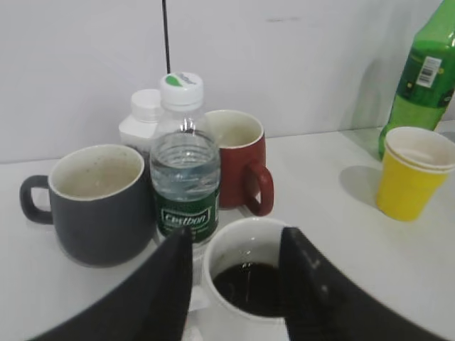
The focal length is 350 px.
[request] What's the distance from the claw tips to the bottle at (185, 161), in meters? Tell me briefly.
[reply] Distance from the fingertips to the bottle at (185, 161): 0.162 m.
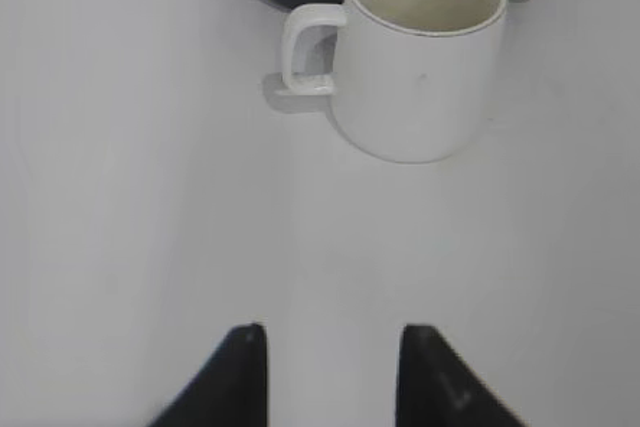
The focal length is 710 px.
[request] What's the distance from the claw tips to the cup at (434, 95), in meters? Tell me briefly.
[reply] Distance from the fingertips to the cup at (434, 95): 0.259 m.
